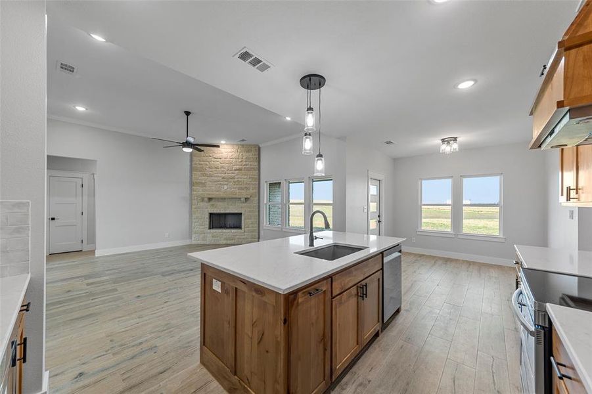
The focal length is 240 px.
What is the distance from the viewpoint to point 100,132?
5.35 meters

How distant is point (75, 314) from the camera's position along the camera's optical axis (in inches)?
107

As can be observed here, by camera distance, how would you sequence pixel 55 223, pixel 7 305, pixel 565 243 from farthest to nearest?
pixel 55 223
pixel 565 243
pixel 7 305

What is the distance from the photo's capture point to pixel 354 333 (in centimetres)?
189

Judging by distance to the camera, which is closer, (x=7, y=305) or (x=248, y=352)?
(x=7, y=305)

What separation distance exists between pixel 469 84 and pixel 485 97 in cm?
53

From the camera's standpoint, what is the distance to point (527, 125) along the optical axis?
149 inches

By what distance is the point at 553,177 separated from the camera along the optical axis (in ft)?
12.9

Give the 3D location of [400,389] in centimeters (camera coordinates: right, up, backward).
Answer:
(76, -139, -170)

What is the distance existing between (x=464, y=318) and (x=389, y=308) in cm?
102

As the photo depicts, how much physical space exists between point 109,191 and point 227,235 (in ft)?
9.75

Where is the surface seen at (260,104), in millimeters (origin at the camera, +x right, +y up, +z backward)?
(-456, 1194, -3023)

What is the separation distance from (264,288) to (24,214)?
150cm

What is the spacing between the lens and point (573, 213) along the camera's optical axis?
287 cm

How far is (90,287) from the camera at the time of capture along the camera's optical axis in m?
3.53

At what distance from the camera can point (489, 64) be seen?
214 centimetres

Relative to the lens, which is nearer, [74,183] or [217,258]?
[217,258]

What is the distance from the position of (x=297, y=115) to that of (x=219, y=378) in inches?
123

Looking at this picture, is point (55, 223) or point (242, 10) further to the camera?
point (55, 223)

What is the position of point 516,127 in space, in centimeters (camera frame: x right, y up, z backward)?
(362, 115, -388)

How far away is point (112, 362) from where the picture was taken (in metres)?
1.94

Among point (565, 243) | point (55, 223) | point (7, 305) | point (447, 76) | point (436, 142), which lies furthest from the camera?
point (55, 223)

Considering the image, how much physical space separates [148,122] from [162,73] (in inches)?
97.3
